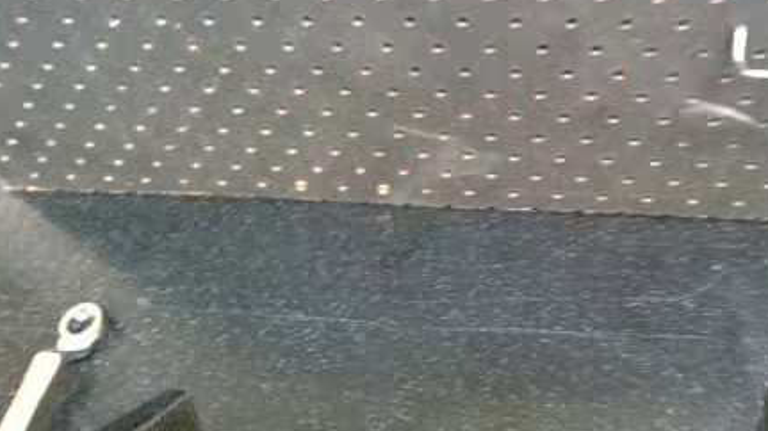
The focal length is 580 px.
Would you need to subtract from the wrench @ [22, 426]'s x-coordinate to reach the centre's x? no
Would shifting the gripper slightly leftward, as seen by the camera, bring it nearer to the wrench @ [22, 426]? yes
